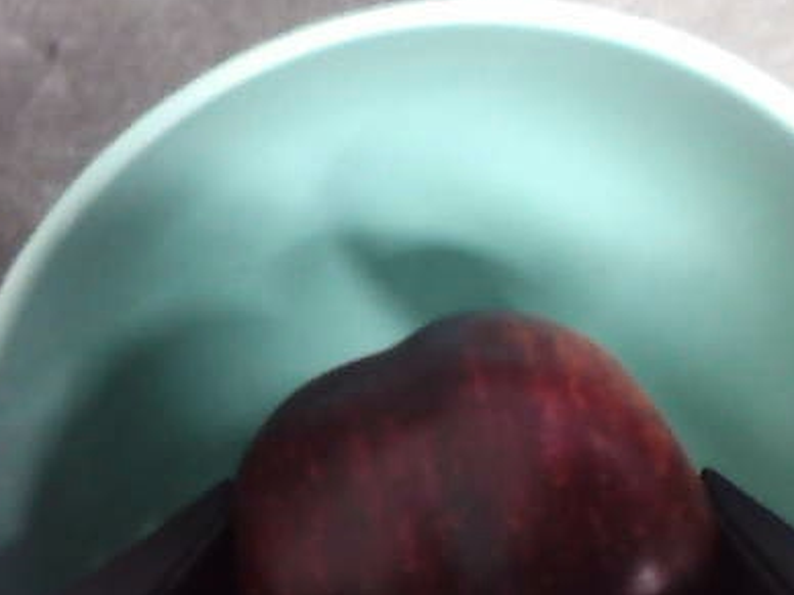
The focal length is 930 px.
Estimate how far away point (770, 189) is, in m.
0.121
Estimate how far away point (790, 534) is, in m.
0.101
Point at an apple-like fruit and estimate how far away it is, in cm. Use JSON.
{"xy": [473, 518], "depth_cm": 9.5}
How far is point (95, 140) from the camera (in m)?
0.161
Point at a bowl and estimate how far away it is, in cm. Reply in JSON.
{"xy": [391, 166], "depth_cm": 14.2}
